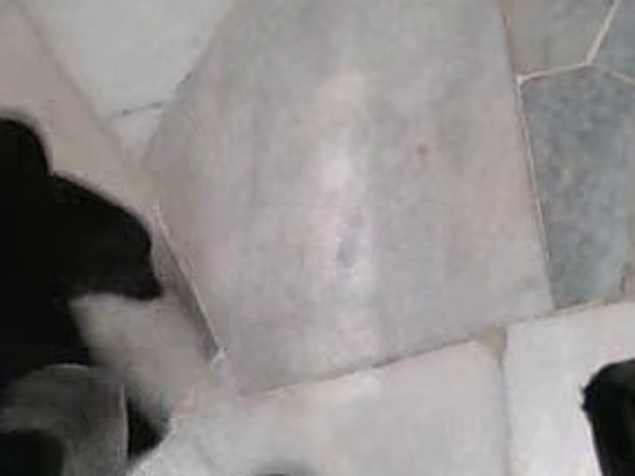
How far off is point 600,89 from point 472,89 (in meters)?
0.087

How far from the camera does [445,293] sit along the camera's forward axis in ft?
2.084

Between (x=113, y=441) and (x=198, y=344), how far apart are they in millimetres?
554

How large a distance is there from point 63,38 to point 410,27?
260 millimetres

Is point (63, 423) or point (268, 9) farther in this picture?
point (268, 9)

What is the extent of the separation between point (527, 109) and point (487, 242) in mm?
98

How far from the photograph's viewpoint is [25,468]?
0.068m

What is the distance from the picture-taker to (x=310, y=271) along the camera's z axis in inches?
25.23

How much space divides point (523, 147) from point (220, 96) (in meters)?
0.220

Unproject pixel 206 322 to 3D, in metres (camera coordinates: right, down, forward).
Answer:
(-0.082, 0.062, 0.640)

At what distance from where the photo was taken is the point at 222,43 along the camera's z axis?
2.186ft

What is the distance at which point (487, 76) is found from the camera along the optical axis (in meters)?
0.654

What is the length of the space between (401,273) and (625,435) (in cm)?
54.5

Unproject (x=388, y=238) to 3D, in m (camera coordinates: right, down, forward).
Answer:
(0.049, 0.001, 0.642)

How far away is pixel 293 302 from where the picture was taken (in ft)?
2.096

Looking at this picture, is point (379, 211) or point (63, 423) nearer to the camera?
point (63, 423)

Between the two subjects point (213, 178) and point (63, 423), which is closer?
point (63, 423)

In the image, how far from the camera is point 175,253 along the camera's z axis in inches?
25.50

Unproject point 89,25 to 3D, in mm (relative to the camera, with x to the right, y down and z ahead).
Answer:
(-174, -161, 672)

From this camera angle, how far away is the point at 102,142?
2.170 ft

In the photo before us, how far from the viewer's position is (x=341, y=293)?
638mm
